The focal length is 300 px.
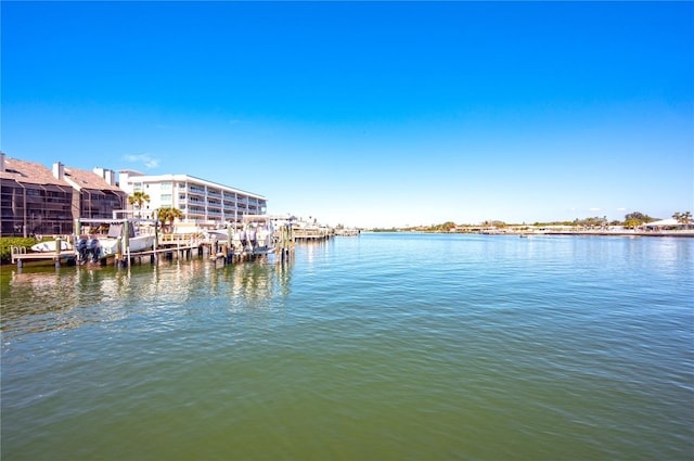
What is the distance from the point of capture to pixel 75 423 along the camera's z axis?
705 cm

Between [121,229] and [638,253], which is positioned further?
[638,253]

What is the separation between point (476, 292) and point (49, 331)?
79.0ft

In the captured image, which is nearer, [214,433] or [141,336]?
[214,433]

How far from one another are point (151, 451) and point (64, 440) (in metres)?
2.02

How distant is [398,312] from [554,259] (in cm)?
4184

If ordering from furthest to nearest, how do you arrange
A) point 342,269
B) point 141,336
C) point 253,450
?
point 342,269 > point 141,336 > point 253,450

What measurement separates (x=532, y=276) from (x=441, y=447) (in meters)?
29.4

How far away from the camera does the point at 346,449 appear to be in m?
6.34

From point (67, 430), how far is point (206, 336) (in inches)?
232

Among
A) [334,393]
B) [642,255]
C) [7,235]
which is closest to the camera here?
[334,393]

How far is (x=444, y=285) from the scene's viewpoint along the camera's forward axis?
81.4 feet

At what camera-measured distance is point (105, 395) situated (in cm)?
824

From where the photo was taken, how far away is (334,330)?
1365 centimetres

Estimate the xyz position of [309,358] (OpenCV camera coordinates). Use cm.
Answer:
(-132, 451, 1072)

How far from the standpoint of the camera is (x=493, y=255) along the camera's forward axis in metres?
53.8

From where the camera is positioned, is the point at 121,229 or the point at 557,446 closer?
the point at 557,446

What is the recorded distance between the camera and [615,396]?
8367mm

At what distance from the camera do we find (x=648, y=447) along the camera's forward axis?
6.48 meters

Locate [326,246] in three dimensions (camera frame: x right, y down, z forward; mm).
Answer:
(-4908, 3980, 74438)

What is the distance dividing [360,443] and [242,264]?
3468 cm

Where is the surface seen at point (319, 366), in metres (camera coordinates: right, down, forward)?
(-0.92, 4.51, 10.12)

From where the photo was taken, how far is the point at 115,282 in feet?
80.7
